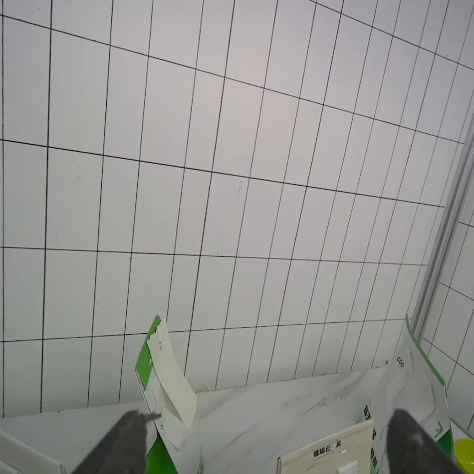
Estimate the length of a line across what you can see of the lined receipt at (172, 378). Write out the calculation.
Physical size ≈ 12.8 cm
Endpoints: (154, 333), (191, 423)
Size in pixels = √((191 − 154)² + (423 − 333)²) = 97 px
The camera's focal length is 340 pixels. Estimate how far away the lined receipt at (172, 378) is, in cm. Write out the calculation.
Depth = focal length × physical size ÷ size in pixels = 340 × 12.8 ÷ 97 = 44.9 cm
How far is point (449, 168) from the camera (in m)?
0.883
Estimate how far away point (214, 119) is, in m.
0.615
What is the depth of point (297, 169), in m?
0.710
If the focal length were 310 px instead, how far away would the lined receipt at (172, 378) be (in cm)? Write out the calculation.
Depth = focal length × physical size ÷ size in pixels = 310 × 12.8 ÷ 97 = 40.9 cm
